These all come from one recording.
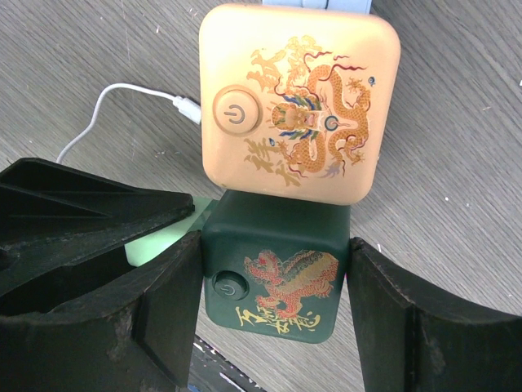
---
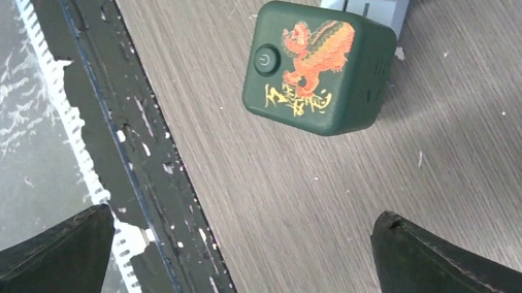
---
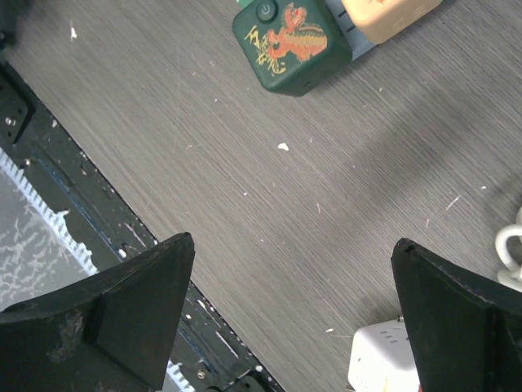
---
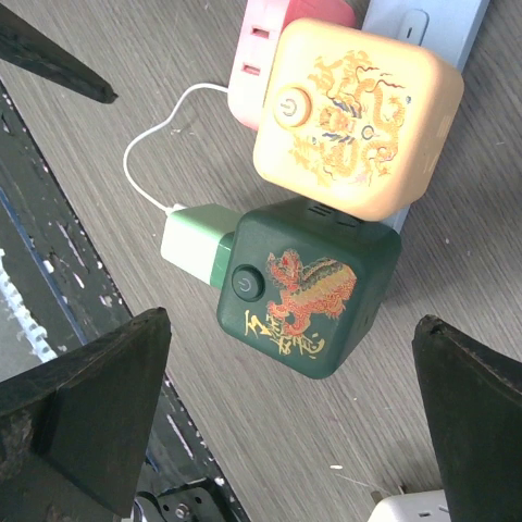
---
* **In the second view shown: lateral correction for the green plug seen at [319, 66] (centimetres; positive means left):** -3
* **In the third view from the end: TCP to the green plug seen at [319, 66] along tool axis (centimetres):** 8
